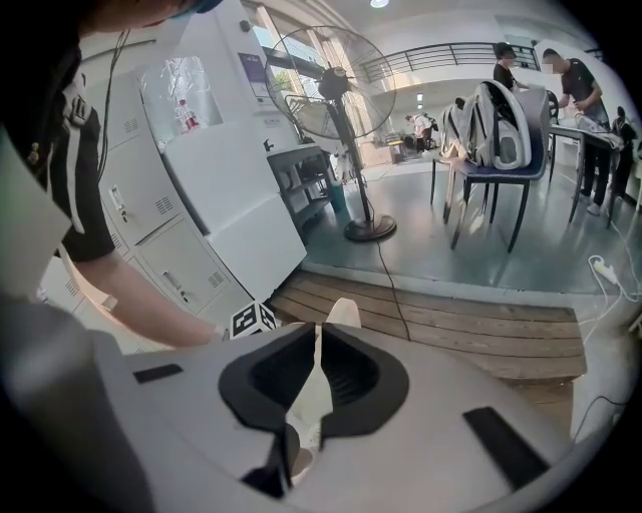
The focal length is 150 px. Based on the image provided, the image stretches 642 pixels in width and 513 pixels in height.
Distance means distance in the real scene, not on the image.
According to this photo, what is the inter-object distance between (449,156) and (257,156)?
119.7cm

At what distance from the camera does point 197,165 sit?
1.777 feet

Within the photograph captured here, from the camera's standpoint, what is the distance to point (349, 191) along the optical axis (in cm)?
225.0

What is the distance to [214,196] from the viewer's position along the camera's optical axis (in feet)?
2.10

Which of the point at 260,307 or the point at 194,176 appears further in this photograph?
the point at 194,176

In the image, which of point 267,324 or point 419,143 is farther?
point 419,143

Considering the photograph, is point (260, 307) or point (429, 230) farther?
point (429, 230)

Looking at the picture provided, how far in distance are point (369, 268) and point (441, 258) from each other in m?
0.40

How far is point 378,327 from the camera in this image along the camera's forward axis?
0.63 m

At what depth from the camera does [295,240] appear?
1.06 metres

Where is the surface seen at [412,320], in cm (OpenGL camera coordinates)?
(41.2, -31.2, -58.8)

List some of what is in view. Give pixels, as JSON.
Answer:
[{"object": "standing fan", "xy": [330, 90]}, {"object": "lid", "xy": [343, 313]}]

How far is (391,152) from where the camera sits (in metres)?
3.17

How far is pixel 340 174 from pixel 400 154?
2.40m

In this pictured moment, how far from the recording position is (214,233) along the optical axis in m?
0.67

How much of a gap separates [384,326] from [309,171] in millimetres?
1731

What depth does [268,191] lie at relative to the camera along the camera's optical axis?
34.34 inches

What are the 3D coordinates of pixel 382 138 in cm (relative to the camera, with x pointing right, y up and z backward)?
(160.1, 293.6, -326.6)
